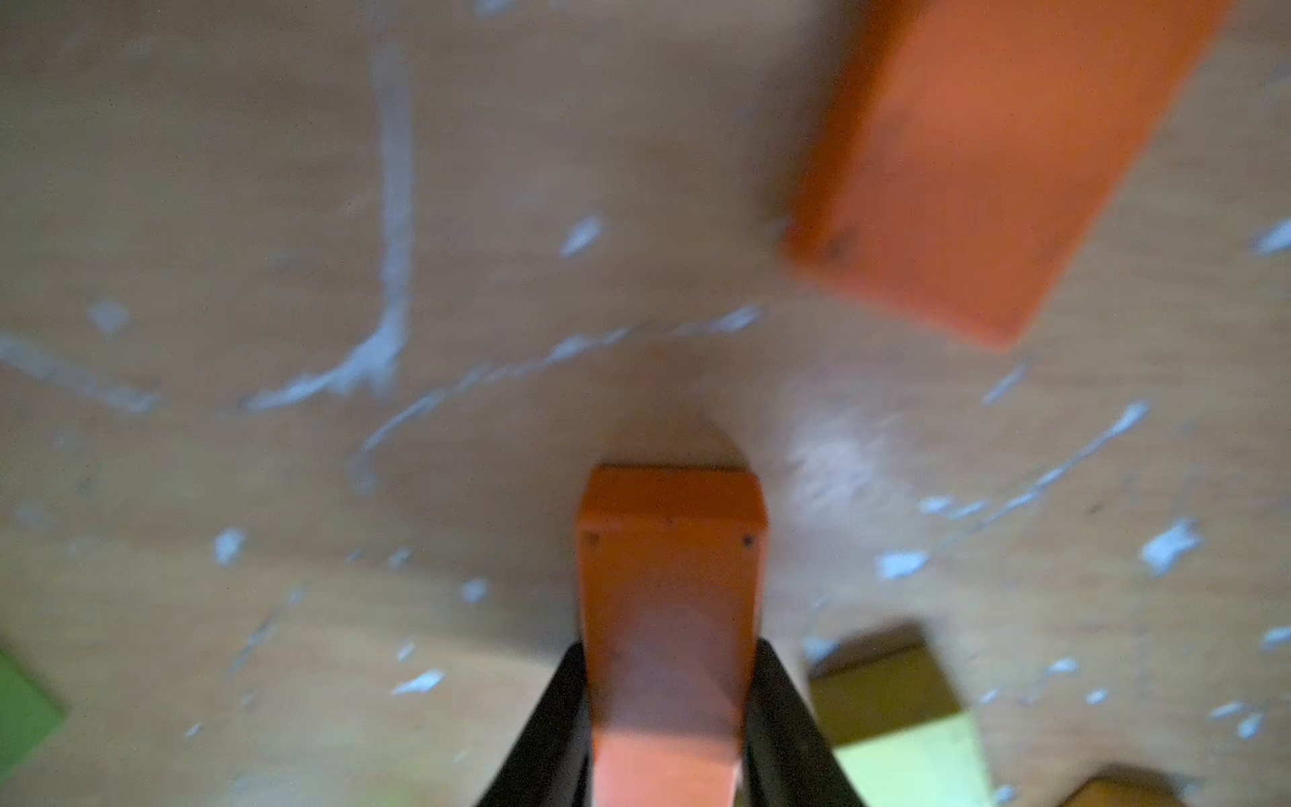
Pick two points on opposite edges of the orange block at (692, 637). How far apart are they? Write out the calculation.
Physical size ~ 2.8 cm
Edges: (583, 637), (756, 637)
Size in the image = 756 - 583 = 173 px
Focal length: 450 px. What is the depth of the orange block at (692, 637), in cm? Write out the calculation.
Depth = focal length * physical size / size in the image = 450 * 2.8 / 173 = 7.3 cm
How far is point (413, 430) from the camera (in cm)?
7.5
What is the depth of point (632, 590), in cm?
7.0
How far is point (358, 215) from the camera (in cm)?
6.1
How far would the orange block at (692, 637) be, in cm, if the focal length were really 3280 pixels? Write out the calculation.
Depth = focal length * physical size / size in the image = 3280 * 2.8 / 173 = 53.1 cm
